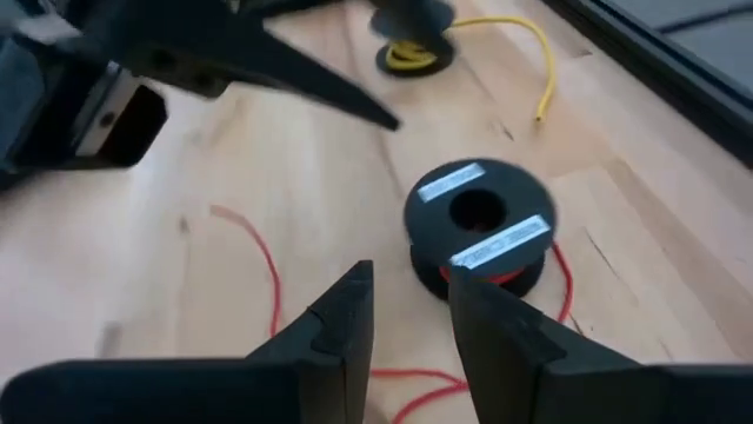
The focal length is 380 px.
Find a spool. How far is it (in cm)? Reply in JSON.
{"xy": [479, 217], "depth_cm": 18.7}
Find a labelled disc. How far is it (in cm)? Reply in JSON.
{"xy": [435, 65], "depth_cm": 30.9}
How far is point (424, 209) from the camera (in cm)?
17.8
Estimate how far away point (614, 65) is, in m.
0.273
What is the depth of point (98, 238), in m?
0.248
